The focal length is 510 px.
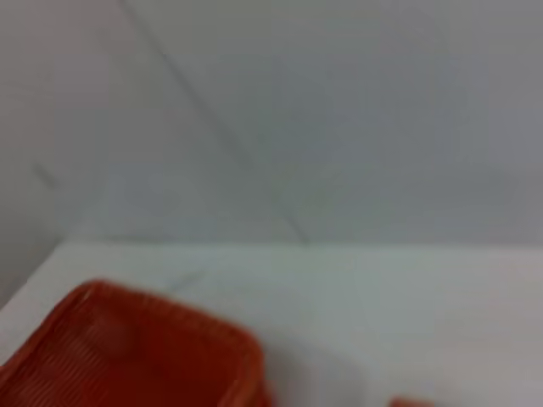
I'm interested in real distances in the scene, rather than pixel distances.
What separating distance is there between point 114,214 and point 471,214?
44.3 centimetres

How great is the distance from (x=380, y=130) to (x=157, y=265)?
370 millimetres

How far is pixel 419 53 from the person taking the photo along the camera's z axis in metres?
0.345

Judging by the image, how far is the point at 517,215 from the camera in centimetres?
40.8

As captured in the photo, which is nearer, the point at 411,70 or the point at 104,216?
the point at 411,70

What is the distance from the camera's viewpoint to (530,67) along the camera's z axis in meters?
0.325

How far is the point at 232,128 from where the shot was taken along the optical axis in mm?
463

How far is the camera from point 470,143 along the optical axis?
0.379 metres

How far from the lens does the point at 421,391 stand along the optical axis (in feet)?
1.214

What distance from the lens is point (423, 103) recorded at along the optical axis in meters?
0.370

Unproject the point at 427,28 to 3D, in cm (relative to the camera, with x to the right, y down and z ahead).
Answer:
(9.6, -11.3, 33.1)

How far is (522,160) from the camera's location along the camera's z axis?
1.223 ft

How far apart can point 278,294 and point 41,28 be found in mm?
334

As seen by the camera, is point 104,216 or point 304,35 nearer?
point 304,35

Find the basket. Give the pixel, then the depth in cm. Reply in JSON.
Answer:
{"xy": [128, 357], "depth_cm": 50.3}

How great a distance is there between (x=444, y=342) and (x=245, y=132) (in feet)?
0.785

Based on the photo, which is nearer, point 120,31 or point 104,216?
point 120,31

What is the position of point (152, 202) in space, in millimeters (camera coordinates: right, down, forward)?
(-148, -3, 610)
